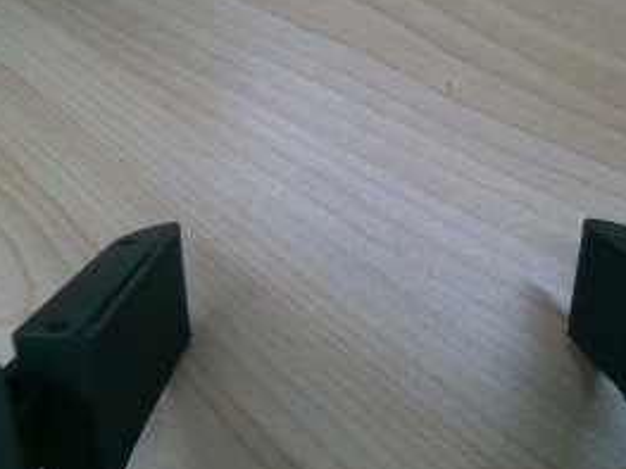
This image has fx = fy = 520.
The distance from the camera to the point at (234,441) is 0.09 m.
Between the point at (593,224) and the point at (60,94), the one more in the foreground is the point at (593,224).
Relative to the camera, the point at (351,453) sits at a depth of 0.09 m.
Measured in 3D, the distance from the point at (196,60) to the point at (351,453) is 0.10 m.
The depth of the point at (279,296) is 0.11 m.
